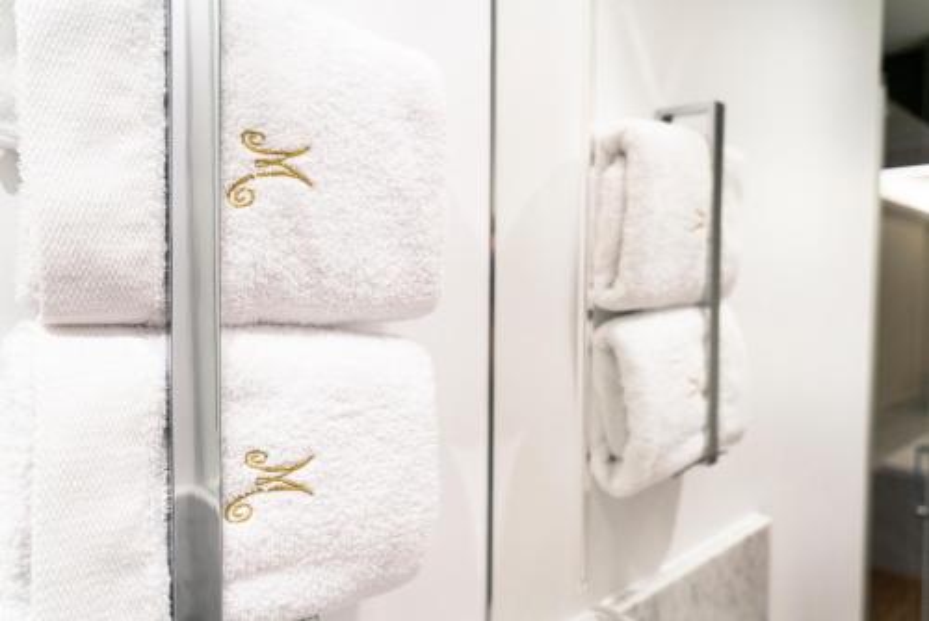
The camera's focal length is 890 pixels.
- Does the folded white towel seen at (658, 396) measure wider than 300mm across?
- no
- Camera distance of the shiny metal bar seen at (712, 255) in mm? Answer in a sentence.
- From where the picture was taken, the shiny metal bar seen at (712, 255) is about 727mm away.
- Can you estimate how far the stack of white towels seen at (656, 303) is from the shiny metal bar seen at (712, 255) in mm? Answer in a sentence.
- The distance from the shiny metal bar seen at (712, 255) to the stack of white towels seen at (656, 303) is 66mm.
